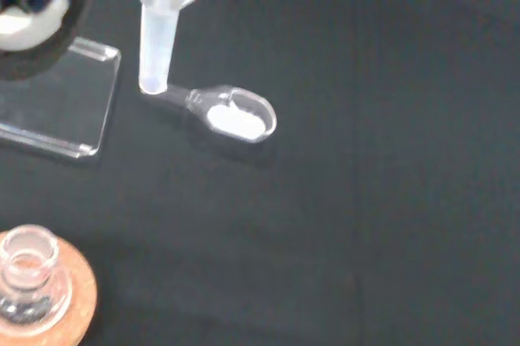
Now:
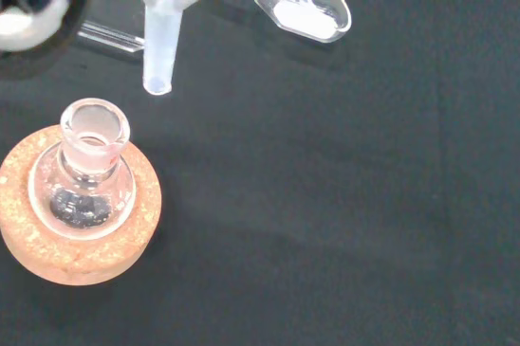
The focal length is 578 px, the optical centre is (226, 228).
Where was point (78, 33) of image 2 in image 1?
[27, 142]
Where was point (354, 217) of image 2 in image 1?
[277, 299]
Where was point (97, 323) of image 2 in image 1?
out of view
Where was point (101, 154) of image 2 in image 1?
[33, 275]
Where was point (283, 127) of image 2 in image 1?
[213, 219]
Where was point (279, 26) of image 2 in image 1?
[211, 129]
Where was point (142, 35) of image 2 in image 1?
[88, 143]
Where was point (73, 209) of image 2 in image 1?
[14, 309]
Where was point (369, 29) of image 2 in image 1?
[294, 126]
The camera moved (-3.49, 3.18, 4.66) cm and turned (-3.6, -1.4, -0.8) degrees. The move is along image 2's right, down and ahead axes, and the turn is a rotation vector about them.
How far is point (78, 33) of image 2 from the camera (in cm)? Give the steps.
In image 1: (27, 142)
Lens distortion: small
With the camera's turn undone = (27, 142) rotated by (3.6, 1.4, 0.8) degrees = (42, 103)
Parallax in y = 103 - 33 = 70 px
Pixels from centre = 103 - 228 = -125 px
Depth = (focal length * move down - pixels from centre * move ahead) / parallax = (578 * 3.18 - (-125) * 4.66) / 70 = (1838.04 - (-582.5)) / 70 = 2420.54 / 70 = 34.6 cm
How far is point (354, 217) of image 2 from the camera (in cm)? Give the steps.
In image 1: (277, 299)
Lens distortion: small
With the camera's turn undone = (277, 299) rotated by (3.6, 1.4, 0.8) degrees = (290, 263)
Parallax in x = 290 - 354 = -64 px
Pixels from centre = 290 - 226 = 64 px
Depth = (focal length * move right - pixels from centre * move ahead) / parallax = (578 * (-3.49) - 64 * 4.66) / (-64) = (-2017.22 - 298.24) / (-64) = -2315.46 / (-64) = 36.2 cm
